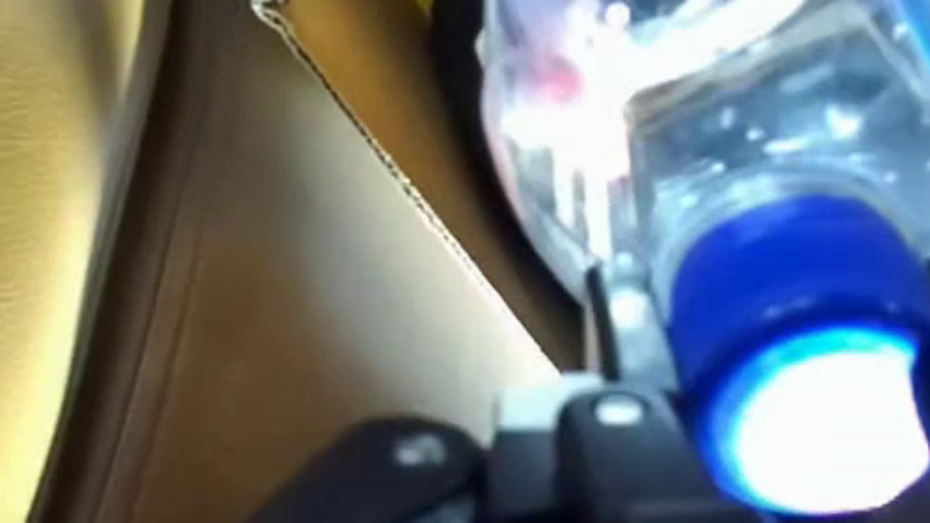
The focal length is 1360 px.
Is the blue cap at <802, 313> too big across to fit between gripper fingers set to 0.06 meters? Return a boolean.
False
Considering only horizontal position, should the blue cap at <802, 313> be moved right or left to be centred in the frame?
Left.
